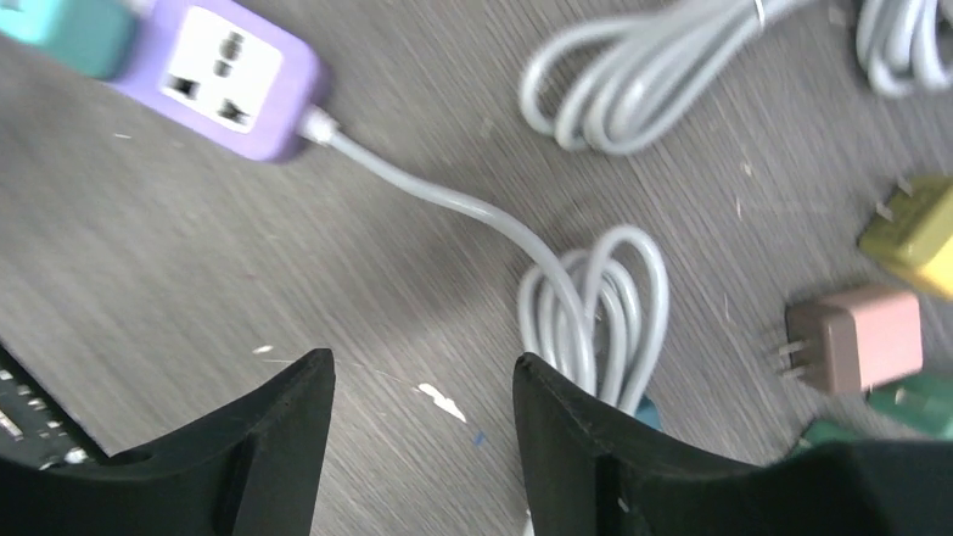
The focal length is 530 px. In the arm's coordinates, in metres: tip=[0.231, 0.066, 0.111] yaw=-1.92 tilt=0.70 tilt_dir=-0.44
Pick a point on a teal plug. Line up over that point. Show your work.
Teal plug: at (80, 31)
Spot straight below the gripper: (408, 300)
Offset right in the picture ≈ -0.100 m
Offset up in the picture ≈ 0.097 m
Picture right, in the arm's axes = (cos(yaw), sin(yaw)) = (cos(-1.92), sin(-1.92)) = (-0.342, -0.940)
Picture up, in the arm's axes = (-sin(yaw), cos(yaw)) = (0.940, -0.342)
Move = offset right · picture right + offset up · picture up = -0.100 · (-0.342, -0.940) + 0.097 · (0.940, -0.342) = (0.125, 0.061) m
Goal = tip + move = (0.231, 0.066) + (0.125, 0.061) = (0.356, 0.127) m
Length of the move = √(0.125² + 0.061²) = 0.139 m
Lined up before the move (within 0.02 m)? 0.139 ≥ 0.02, so no
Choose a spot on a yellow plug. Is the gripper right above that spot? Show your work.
Yellow plug: at (908, 236)
Spot straight below the gripper: (408, 300)
Offset right in the picture ≈ 0.217 m
Offset up in the picture ≈ 0.030 m
Picture right, in the arm's axes = (cos(yaw), sin(yaw)) = (cos(-1.92), sin(-1.92)) = (-0.342, -0.940)
Picture up, in the arm's axes = (-sin(yaw), cos(yaw)) = (0.940, -0.342)
Move = offset right · picture right + offset up · picture up = 0.217 · (-0.342, -0.940) + 0.030 · (0.940, -0.342) = (-0.046, -0.214) m
Goal = tip + move = (0.231, 0.066) + (-0.046, -0.214) = (0.185, -0.148) m
Length of the move = √((-0.046)² + (-0.214)²) = 0.219 m
Lined up (within 0.02 m)? 0.219 ≥ 0.02, so no
